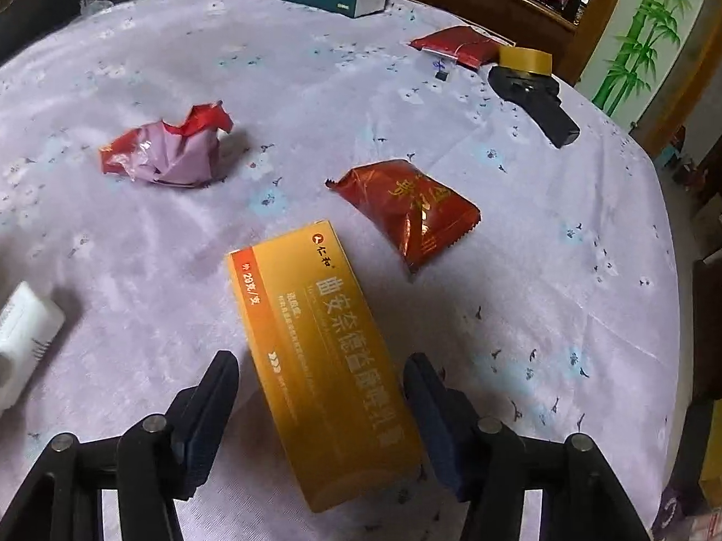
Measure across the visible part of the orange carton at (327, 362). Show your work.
Actual span ~ 4.8 cm
Edge pixels: (261, 387), (385, 342)
Span in pixels = sqrt((385 - 261)**2 + (387 - 342)**2) = 132 px
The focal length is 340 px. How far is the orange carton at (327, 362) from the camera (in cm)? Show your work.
Distance from the camera = focal length * actual span / span in pixels = 340 * 4.8 / 132 = 12.4 cm
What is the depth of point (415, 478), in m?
0.115
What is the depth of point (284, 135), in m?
0.206
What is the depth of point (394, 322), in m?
0.149
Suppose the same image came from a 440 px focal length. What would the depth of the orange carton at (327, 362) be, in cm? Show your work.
Distance from the camera = focal length * actual span / span in pixels = 440 * 4.8 / 132 = 16.0 cm
